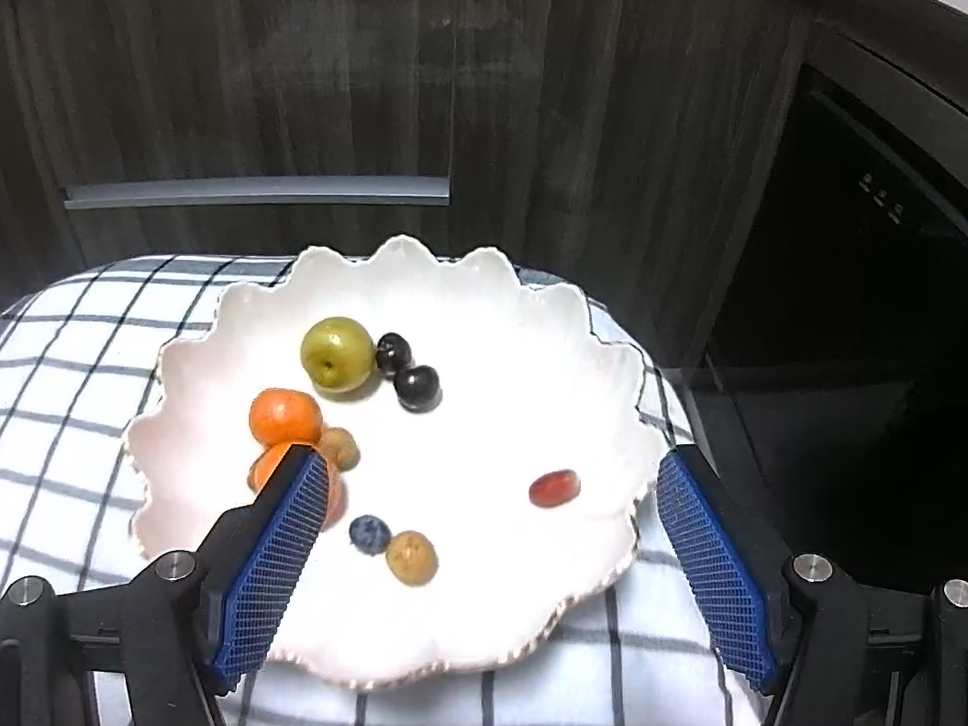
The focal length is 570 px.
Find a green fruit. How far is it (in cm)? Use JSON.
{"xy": [335, 347], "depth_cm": 33.7}
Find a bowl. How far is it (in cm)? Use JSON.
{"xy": [539, 396], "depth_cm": 35.0}
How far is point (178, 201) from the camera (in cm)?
67.8
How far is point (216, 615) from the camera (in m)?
0.065
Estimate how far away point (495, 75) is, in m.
0.602
